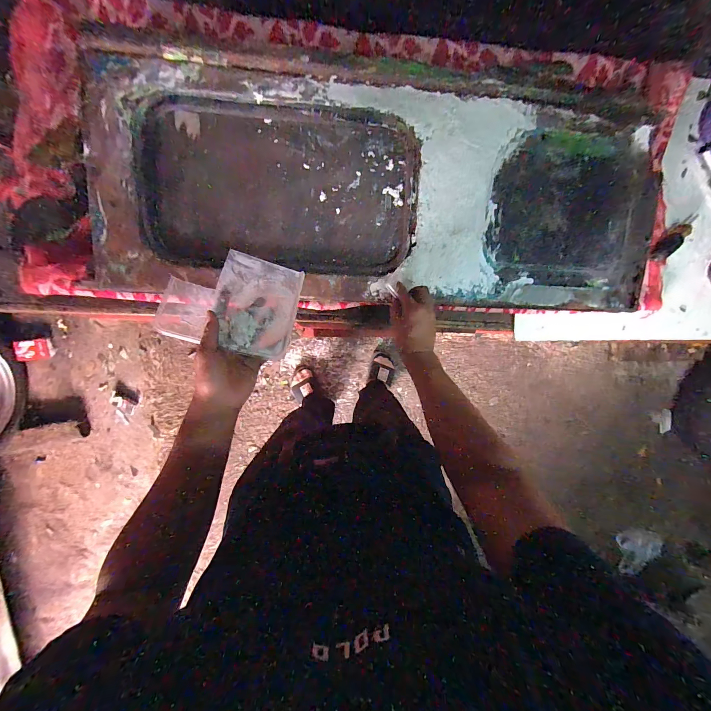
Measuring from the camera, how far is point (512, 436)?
1349mm

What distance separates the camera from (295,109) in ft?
1.695

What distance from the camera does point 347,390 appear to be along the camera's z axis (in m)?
1.316

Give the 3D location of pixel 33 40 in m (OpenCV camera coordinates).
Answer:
(-0.508, -0.496, 0.501)

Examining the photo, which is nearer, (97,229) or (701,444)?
(97,229)

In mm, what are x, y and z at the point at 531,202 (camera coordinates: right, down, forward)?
(324, -281, 585)

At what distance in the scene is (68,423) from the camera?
1.271 m

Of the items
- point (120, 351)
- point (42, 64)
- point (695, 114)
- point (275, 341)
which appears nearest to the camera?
point (275, 341)

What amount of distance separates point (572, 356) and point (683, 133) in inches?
34.67

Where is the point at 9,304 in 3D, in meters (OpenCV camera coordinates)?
(-1.229, -0.180, 1.130)

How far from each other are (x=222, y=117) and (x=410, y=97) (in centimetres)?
31.0

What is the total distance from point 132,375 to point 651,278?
166.6cm

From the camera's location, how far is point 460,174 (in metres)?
0.563

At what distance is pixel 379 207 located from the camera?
572mm

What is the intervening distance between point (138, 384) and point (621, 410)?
83.56 inches

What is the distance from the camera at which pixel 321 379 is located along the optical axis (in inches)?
50.67

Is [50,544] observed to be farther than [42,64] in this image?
Yes

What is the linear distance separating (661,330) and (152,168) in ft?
3.485

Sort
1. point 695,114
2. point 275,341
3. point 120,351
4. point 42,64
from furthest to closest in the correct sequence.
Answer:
1. point 120,351
2. point 695,114
3. point 42,64
4. point 275,341

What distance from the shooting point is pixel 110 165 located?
50.2 centimetres

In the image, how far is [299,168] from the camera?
21.61 inches

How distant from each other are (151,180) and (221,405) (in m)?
0.403

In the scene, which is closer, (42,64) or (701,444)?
(42,64)
